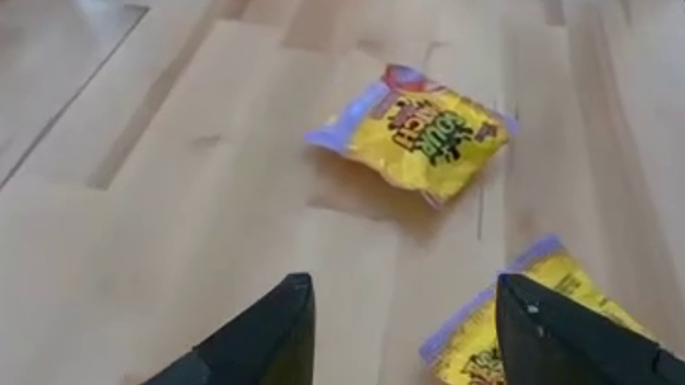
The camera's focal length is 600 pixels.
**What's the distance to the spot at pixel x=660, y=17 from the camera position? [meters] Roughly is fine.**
It's roughly 0.42 m from the lens.

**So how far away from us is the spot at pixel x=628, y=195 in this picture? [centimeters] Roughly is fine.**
Maybe 29 cm.

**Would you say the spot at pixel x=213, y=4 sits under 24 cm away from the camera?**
No

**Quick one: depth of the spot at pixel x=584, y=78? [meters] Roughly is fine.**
I'd say 0.36 m.

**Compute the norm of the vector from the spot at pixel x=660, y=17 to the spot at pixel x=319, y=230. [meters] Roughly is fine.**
My estimate is 0.32 m.

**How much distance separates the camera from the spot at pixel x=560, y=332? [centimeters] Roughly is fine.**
The spot at pixel x=560, y=332 sits about 8 cm away.

